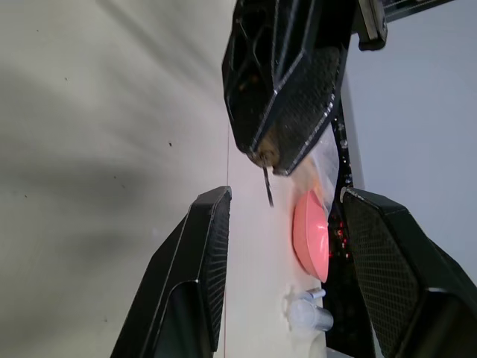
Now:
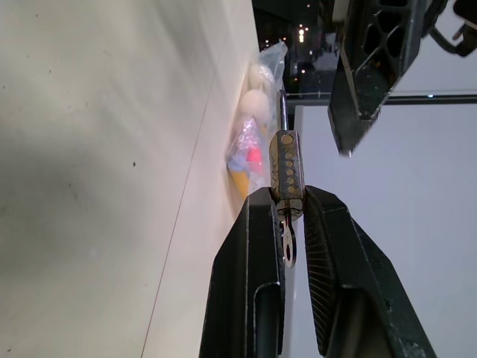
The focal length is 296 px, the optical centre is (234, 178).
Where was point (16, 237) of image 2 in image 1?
[68, 224]
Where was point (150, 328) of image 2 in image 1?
hidden
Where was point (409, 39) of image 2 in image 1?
on the gripper
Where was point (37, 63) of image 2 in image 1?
[34, 63]
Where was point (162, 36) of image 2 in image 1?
out of view
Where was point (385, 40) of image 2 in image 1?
on the gripper
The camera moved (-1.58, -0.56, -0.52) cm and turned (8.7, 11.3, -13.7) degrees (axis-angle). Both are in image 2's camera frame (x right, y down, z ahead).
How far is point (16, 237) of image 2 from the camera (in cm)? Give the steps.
Same point in image 1: (68, 224)
Lens distortion: small
With the camera's turn undone = (68, 224) rotated by (-8.7, -11.3, 13.7) degrees = (-39, 225)
Parallax in x = -39 - 16 = -55 px
Pixels from centre = -39 - 234 = -273 px
Depth = (focal length · move right - pixels from centre · move ahead) / parallax = (296 · (-1.58) - (-273) · (-0.52)) / (-55) = (-467.68 - 141.96) / (-55) = -609.64 / (-55) = 11.1 cm
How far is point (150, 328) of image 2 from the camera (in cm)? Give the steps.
Same point in image 1: hidden, so can't triangulate
Depth ≈ 22.6 cm
